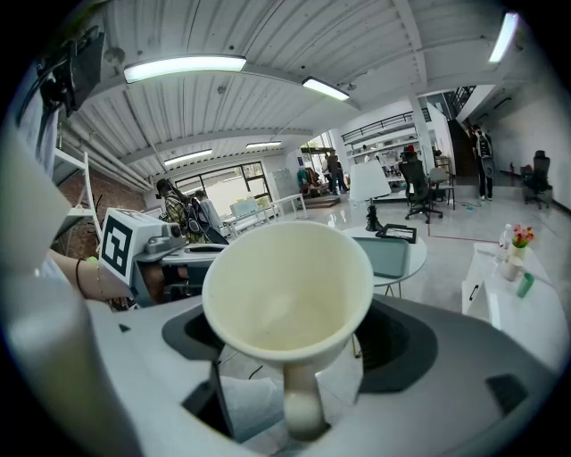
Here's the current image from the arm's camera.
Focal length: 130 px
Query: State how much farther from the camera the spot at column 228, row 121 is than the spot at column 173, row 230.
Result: 2.30 m.
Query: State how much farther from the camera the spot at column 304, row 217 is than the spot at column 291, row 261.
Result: 3.98 m.
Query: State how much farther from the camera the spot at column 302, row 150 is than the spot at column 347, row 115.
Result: 1.73 m.
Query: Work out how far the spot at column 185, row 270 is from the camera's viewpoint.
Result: 0.12 m.
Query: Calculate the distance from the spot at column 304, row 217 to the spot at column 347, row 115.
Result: 3.44 m.
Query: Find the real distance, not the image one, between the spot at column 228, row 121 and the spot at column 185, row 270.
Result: 3.62 m.
